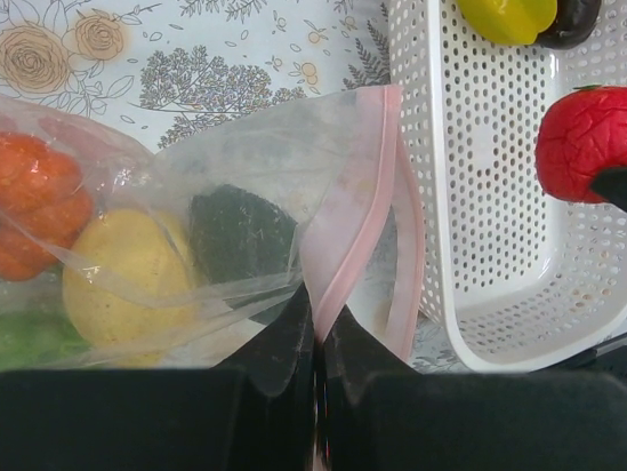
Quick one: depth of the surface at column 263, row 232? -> Roughly 32.2 cm.
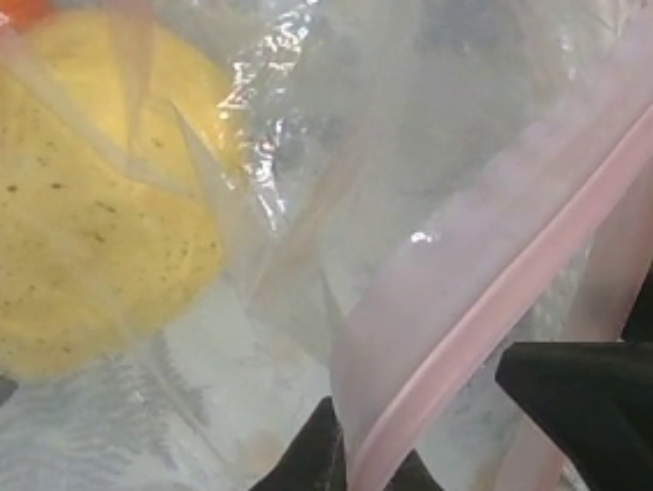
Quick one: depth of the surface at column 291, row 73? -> Roughly 30.3 cm.
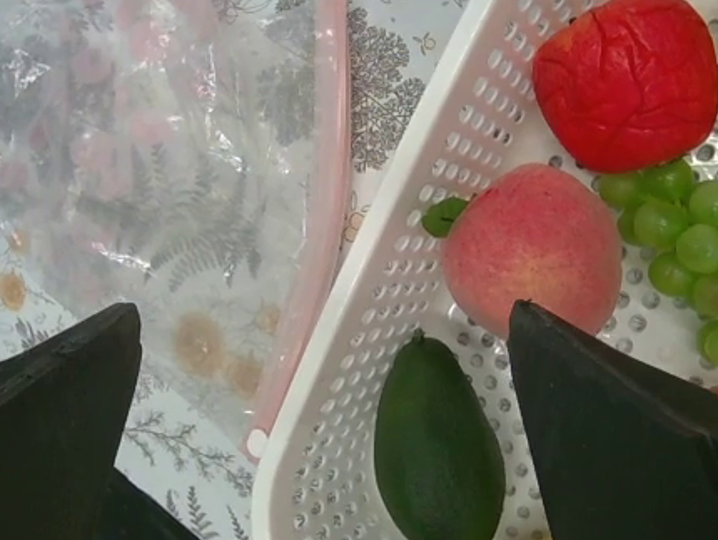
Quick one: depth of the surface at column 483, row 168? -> Roughly 29.0 cm.
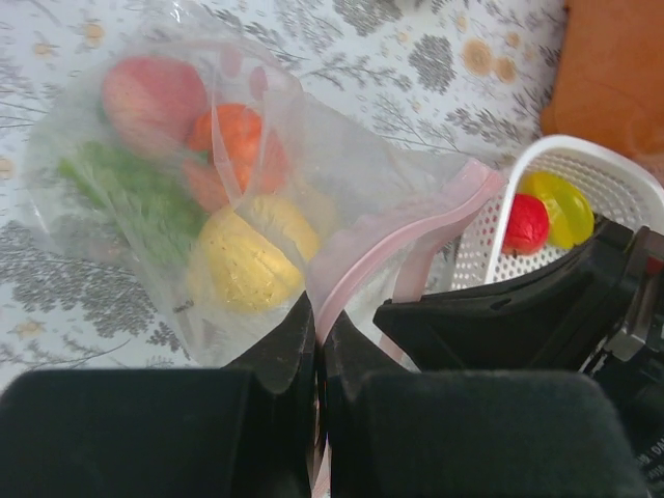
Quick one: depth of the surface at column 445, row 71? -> Roughly 44.4 cm.
